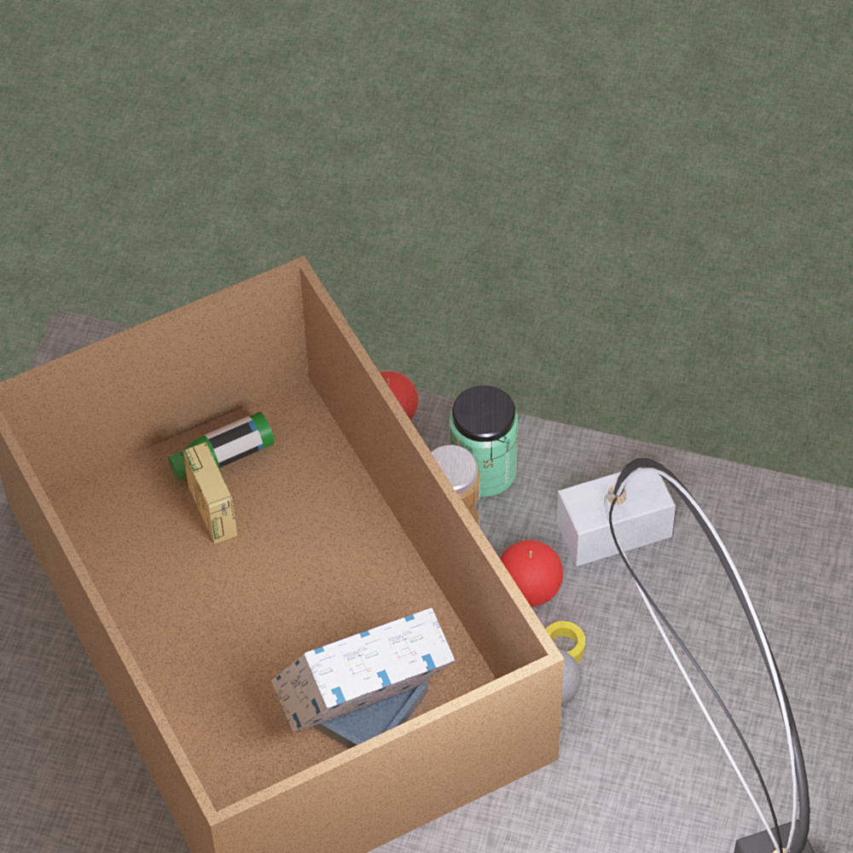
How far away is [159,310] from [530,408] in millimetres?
605

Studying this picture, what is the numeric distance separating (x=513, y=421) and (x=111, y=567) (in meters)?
0.49

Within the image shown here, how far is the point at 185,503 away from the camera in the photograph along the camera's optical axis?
3092 millimetres

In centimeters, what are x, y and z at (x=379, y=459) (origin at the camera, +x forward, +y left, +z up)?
(303.8, 5.4, -3.8)

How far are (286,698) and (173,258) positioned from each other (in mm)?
1468

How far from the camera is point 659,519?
9.903 feet

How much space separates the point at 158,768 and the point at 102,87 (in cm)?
184.5

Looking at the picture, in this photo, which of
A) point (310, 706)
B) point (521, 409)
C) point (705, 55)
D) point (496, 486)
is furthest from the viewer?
point (705, 55)

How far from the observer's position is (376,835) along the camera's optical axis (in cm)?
281.6

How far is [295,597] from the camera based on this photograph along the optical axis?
3.02 meters

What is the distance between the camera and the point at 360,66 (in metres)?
4.41

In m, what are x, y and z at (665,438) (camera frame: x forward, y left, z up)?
(3.971, -0.358, -0.017)

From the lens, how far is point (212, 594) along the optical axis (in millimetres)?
3021

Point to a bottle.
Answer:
(229, 443)

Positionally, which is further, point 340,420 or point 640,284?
point 640,284

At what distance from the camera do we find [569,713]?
115.37 inches

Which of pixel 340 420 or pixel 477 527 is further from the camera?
pixel 340 420

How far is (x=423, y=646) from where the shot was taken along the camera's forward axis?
283.7 cm
